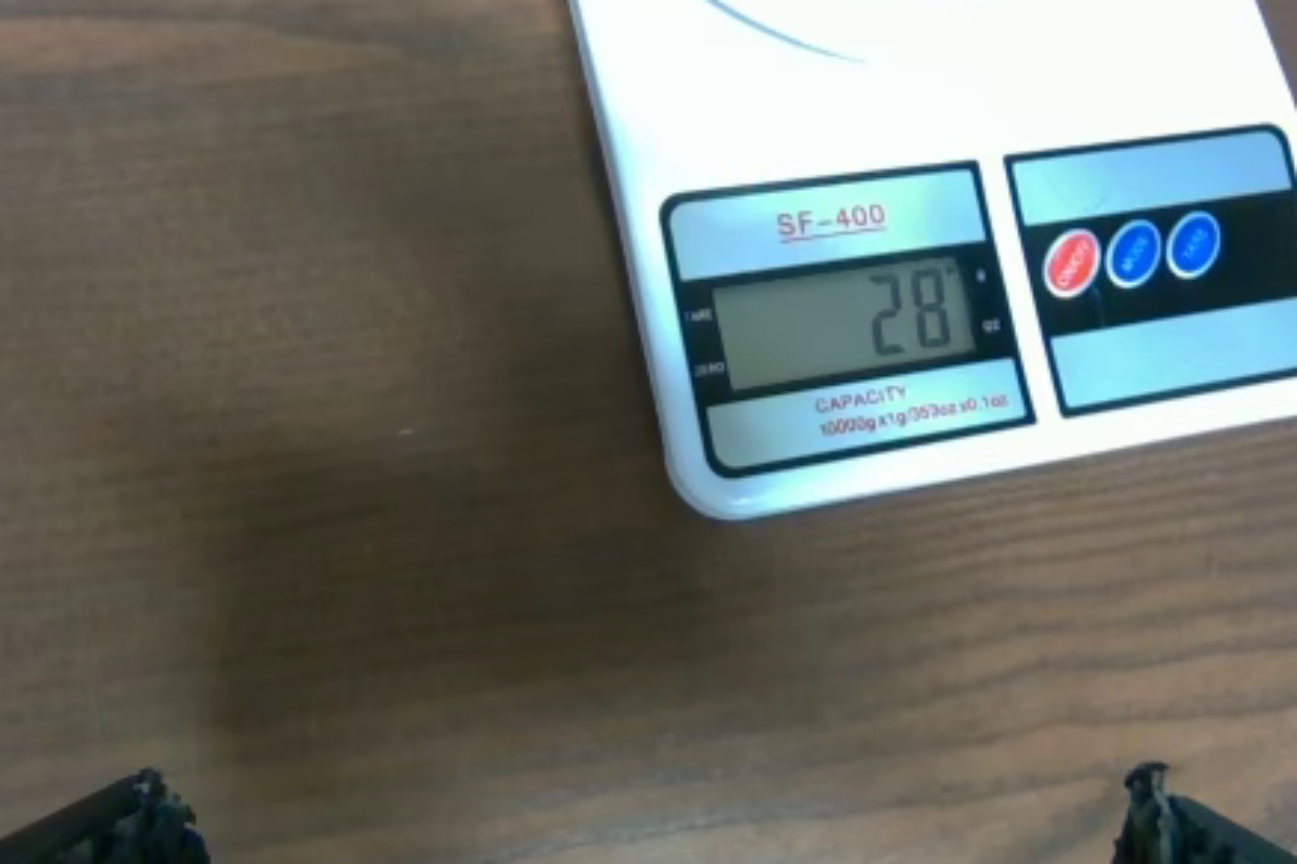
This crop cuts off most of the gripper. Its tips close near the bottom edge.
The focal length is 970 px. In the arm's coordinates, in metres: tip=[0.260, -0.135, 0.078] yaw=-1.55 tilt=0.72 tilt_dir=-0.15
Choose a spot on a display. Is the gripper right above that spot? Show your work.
Display: pixel (871, 316)
Spot straight below the gripper: (588, 808)
Offset right in the picture ≈ 0.052 m
Offset up in the picture ≈ 0.093 m
Picture right, in the arm's axes = (cos(yaw), sin(yaw)) = (cos(-1.55), sin(-1.55)) = (0.021, -1.000)
Picture up, in the arm's axes = (-sin(yaw), cos(yaw)) = (1.000, 0.021)
Move = offset right · picture right + offset up · picture up = 0.052 · (0.021, -1.000) + 0.093 · (1.000, 0.021) = (0.094, -0.050) m
New position = tip + move = (0.260, -0.135) + (0.094, -0.050) = (0.354, -0.185) m
Length of the move = √(0.094² + (-0.050)²) = 0.106 m
Lined up (within 0.02 m)? 0.106 ≥ 0.02, so no
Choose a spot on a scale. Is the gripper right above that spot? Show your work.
Scale: pixel (963, 179)
Spot straight below the gripper: (588, 808)
Offset right in the picture ≈ 0.072 m
Offset up in the picture ≈ 0.123 m
Picture right, in the arm's axes = (cos(yaw), sin(yaw)) = (cos(-1.55), sin(-1.55)) = (0.021, -1.000)
Picture up, in the arm's axes = (-sin(yaw), cos(yaw)) = (1.000, 0.021)
Move = offset right · picture right + offset up · picture up = 0.072 · (0.021, -1.000) + 0.123 · (1.000, 0.021) = (0.125, -0.069) m
New position = tip + move = (0.260, -0.135) + (0.125, -0.069) = (0.385, -0.204) m
Length of the move = √(0.125² + (-0.069)²) = 0.143 m
Lined up (within 0.02 m)? 0.143 ≥ 0.02, so no
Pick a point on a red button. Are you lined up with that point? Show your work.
Red button: pixel (1075, 259)
Spot straight below the gripper: (588, 808)
Offset right in the picture ≈ 0.096 m
Offset up in the picture ≈ 0.108 m
Picture right, in the arm's axes = (cos(yaw), sin(yaw)) = (cos(-1.55), sin(-1.55)) = (0.021, -1.000)
Picture up, in the arm's axes = (-sin(yaw), cos(yaw)) = (1.000, 0.021)
Move = offset right · picture right + offset up · picture up = 0.096 · (0.021, -1.000) + 0.108 · (1.000, 0.021) = (0.110, -0.094) m
New position = tip + move = (0.260, -0.135) + (0.110, -0.094) = (0.370, -0.229) m
Length of the move = √(0.110² + (-0.094)²) = 0.145 m
Lined up (within 0.02 m)? 0.145 ≥ 0.02, so no
